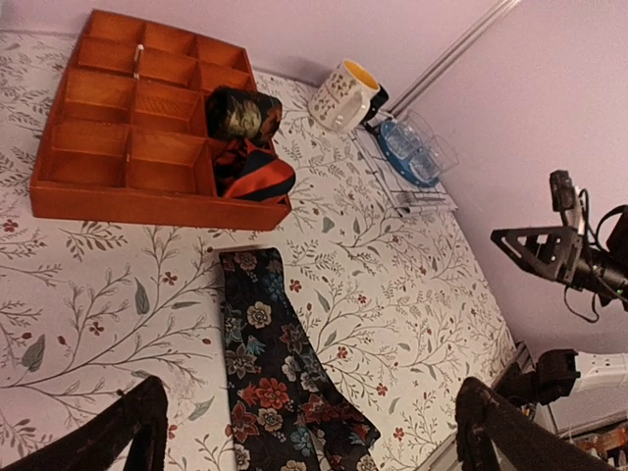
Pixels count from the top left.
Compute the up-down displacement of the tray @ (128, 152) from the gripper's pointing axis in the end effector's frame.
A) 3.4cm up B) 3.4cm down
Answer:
A
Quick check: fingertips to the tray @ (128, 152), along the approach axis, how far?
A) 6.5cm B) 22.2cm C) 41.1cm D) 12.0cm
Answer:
B
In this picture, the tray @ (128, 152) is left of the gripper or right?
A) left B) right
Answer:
A
